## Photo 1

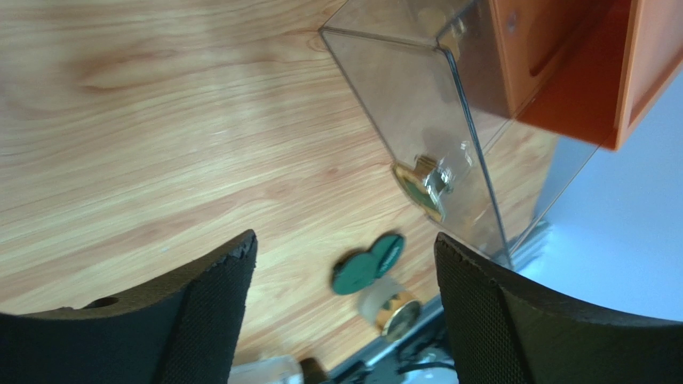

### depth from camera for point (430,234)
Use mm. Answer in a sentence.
The camera is 413 mm from point (430,234).

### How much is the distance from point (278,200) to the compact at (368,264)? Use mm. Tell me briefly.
Straight line: 134 mm.

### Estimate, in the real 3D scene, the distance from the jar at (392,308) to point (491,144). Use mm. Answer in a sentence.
It comes to 221 mm.

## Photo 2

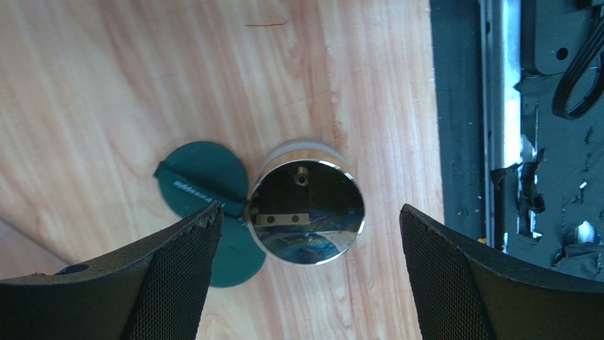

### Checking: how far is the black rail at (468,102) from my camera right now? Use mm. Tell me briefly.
Depth: 198 mm.

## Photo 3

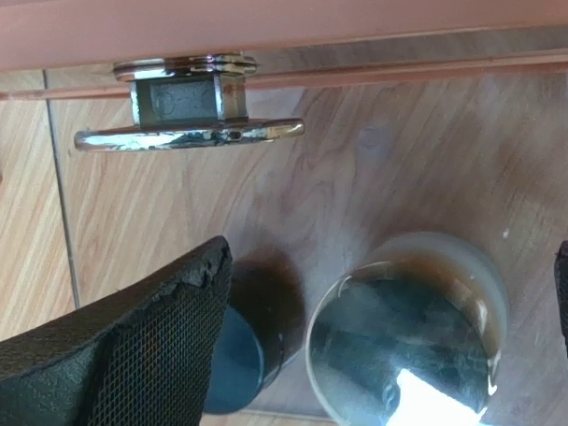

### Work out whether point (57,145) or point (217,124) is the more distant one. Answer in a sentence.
Point (57,145) is deeper.

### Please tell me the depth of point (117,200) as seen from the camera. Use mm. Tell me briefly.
269 mm.

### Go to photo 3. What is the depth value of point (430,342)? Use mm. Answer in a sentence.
I'd say 165 mm.

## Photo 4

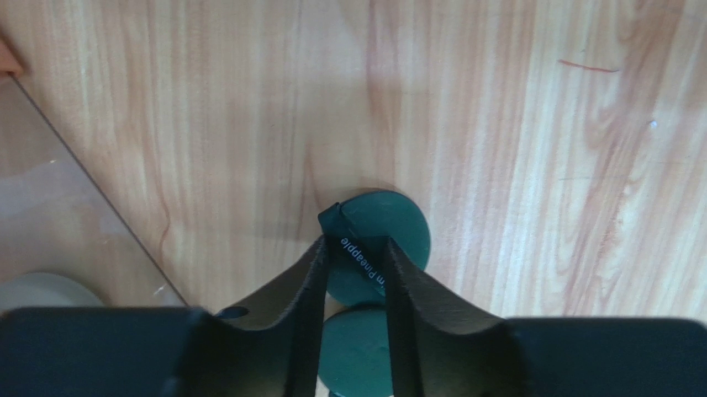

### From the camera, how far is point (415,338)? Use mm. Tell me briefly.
Roughly 68 mm.

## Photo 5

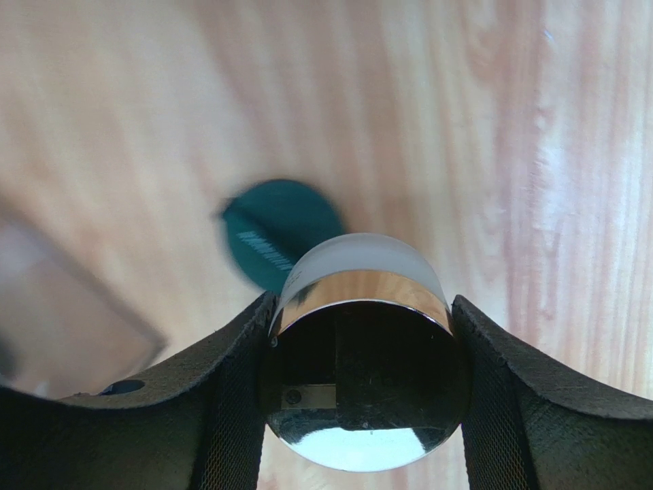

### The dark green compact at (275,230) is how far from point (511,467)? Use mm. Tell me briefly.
approx 122 mm

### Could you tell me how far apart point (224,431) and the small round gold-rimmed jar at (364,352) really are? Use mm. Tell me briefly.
Straight line: 36 mm.

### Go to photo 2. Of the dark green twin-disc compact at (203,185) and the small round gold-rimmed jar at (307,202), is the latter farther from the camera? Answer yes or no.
No

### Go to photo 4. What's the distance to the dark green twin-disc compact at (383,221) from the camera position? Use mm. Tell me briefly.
Estimated at 142 mm.

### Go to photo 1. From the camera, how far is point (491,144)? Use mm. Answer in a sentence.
It's 405 mm away.

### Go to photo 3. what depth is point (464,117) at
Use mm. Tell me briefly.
200 mm from the camera.

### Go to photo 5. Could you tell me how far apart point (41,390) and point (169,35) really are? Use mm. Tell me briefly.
~211 mm

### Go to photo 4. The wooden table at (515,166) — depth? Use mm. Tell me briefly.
Roughly 142 mm from the viewpoint.

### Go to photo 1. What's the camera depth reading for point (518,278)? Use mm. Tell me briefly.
About 96 mm.

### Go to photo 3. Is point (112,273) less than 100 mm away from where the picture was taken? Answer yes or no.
No

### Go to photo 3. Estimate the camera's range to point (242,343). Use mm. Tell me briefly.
About 211 mm from the camera.

